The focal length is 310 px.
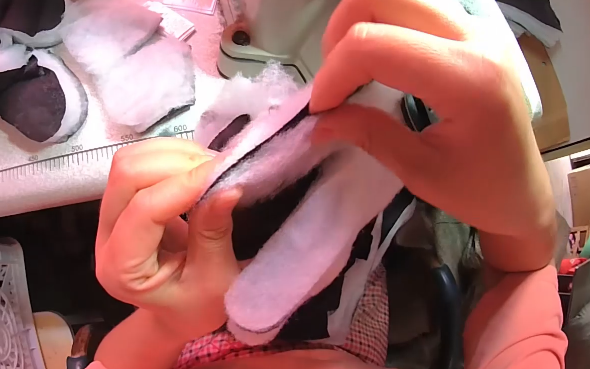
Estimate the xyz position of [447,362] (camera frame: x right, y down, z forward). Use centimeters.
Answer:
(27.3, 28.5, 40.8)

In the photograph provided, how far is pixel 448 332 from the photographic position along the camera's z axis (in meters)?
0.403

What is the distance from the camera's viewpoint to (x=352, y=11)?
0.097m

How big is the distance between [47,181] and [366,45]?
284mm

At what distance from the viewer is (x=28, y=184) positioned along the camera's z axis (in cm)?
21.0

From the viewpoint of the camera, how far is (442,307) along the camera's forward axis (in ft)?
1.378

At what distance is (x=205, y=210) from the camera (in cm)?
11.3

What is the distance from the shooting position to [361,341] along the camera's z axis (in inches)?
15.03

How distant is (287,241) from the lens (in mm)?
136

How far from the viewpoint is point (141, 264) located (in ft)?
0.363

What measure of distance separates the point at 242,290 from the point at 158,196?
0.180 ft

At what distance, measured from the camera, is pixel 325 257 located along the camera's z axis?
5.43 inches

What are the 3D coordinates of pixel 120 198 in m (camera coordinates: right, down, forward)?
(-0.070, 0.006, 0.110)

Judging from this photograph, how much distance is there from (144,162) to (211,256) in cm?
4.9

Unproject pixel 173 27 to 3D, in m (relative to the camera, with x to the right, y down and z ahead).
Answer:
(-0.117, -0.164, 0.270)
